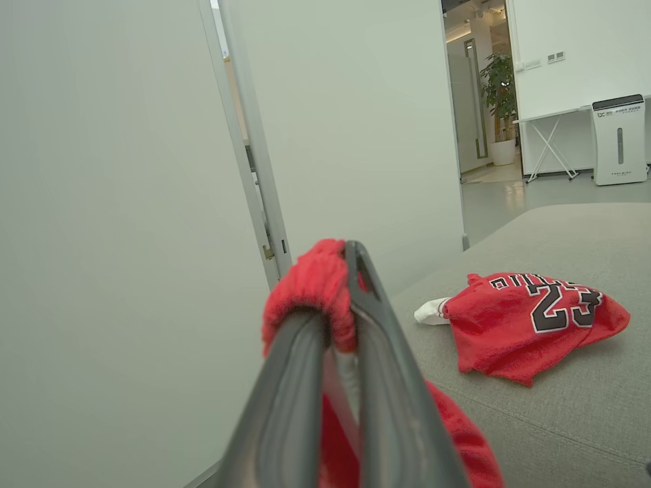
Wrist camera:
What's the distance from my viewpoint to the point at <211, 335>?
0.705 m.
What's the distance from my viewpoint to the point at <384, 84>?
1.025 m.
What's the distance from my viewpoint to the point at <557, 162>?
2.965 m.
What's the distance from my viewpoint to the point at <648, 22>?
2.230 m.
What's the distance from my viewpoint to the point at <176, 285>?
0.653 m.
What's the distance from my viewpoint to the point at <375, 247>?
1.032 m.
